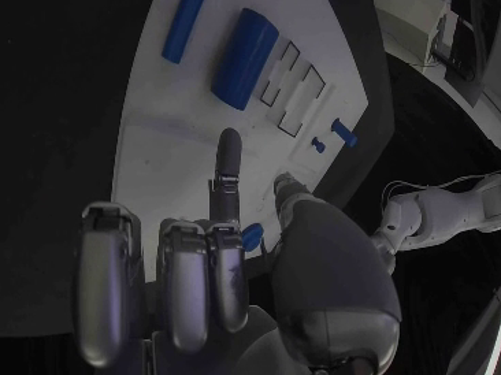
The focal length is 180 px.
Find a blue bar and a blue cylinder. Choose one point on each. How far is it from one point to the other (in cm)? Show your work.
Blue bar: at (175, 32), depth ≈ 9.8 cm
Blue cylinder: at (253, 39), depth ≈ 11.5 cm
Gap across the image ≈ 5.3 cm
Depth gap = 11.5 − 9.8 = 1.7 cm
Straight-line distance = √(gap across the image² + depth gap²) = √(5.3² + 1.7²) = 5.6 cm
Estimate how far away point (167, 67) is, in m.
0.120
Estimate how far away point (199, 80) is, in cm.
14.0
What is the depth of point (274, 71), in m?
0.164
